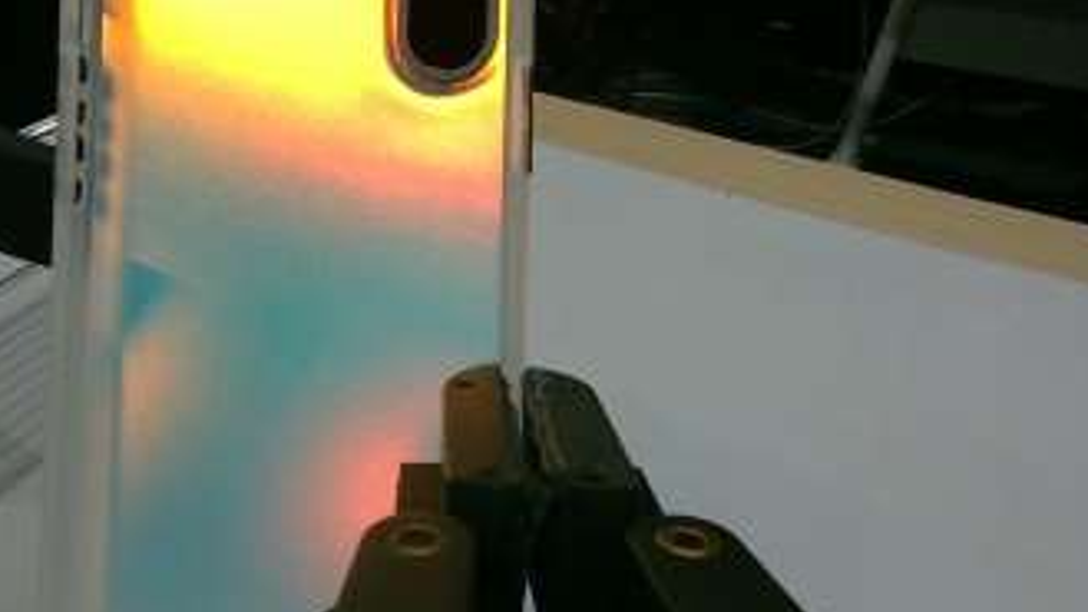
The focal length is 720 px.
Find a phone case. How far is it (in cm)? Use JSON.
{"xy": [295, 127], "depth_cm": 9.3}
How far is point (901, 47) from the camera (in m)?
1.383
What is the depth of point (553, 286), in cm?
33.4
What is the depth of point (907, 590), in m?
0.221
